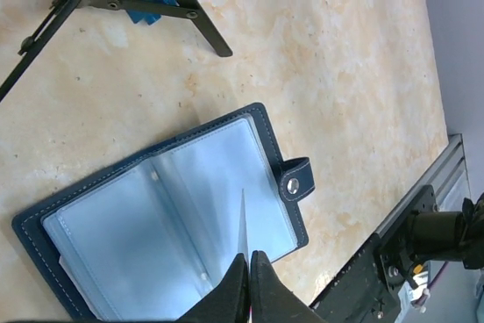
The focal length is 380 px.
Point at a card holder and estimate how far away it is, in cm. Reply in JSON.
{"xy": [140, 227], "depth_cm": 20.8}
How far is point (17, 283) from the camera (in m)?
0.173
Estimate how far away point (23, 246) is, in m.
0.171
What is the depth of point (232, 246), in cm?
24.3
